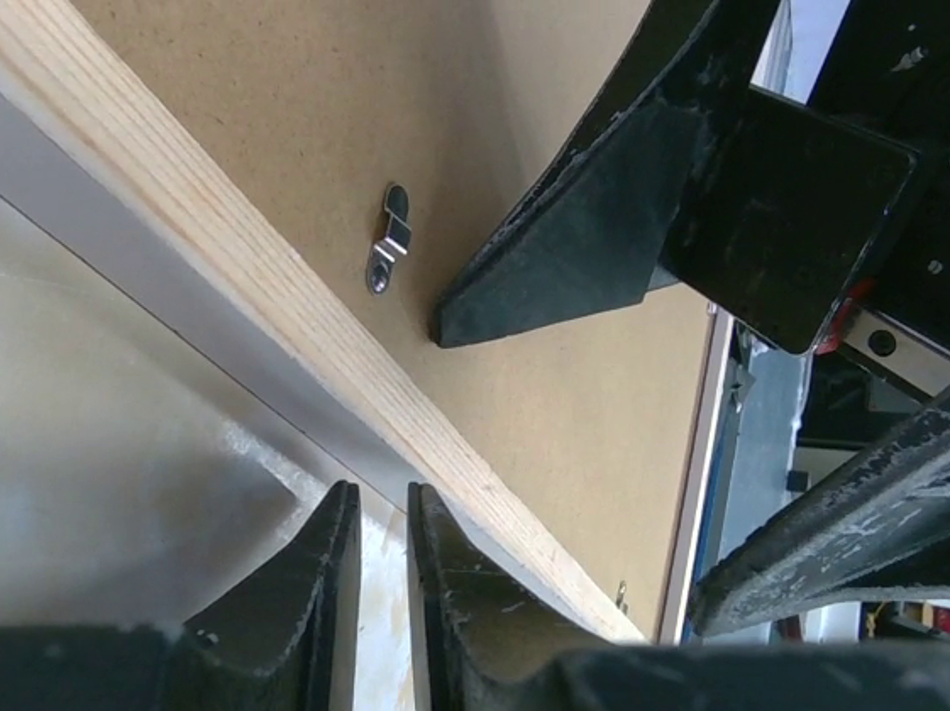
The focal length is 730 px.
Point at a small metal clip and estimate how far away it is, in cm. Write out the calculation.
Location: (393, 244)
Endpoints: (378, 293), (405, 189)
Apparent span = sqrt((405 - 378)**2 + (293 - 189)**2) = 107 px
Actual span ~ 2.3 cm
Depth = focal length * actual span / apparent span = 730 * 2.3 / 107 = 15.7 cm
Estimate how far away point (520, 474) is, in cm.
22.1
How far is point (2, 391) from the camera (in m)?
0.10
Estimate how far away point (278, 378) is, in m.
0.13
